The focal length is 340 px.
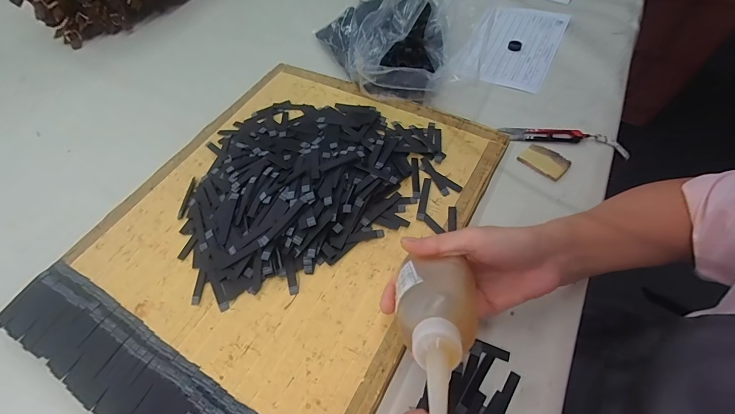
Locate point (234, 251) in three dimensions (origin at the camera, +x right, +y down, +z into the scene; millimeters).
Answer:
(-144, 48, 366)

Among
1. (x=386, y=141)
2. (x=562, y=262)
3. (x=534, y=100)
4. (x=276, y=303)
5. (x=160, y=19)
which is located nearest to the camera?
(x=562, y=262)

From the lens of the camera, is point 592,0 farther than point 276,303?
Yes

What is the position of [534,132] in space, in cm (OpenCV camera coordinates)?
(22.9, -10.2, 46.1)

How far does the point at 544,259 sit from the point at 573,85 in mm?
384

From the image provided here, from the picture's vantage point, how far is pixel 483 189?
1.339 ft

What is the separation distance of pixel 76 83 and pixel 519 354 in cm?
77.7

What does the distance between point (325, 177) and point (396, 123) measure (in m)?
0.145

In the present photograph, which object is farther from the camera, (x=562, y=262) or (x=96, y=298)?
(x=96, y=298)

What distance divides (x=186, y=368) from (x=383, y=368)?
184 millimetres

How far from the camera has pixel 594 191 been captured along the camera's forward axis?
0.419 meters

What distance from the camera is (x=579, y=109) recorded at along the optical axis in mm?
492

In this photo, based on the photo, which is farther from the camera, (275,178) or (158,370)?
(275,178)

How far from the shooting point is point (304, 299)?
34.5cm

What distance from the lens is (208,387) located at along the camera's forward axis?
304mm

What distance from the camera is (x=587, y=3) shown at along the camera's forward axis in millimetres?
615

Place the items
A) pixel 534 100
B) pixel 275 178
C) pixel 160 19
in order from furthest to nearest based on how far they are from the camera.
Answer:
pixel 160 19 > pixel 534 100 > pixel 275 178

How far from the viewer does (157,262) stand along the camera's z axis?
37.8 centimetres

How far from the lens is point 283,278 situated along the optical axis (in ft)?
1.167

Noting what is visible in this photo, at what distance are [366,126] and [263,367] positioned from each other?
308 mm

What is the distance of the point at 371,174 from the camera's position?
1.309 ft

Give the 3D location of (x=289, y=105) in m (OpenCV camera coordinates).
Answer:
(-0.117, -0.151, 0.501)

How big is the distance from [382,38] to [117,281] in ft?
1.424
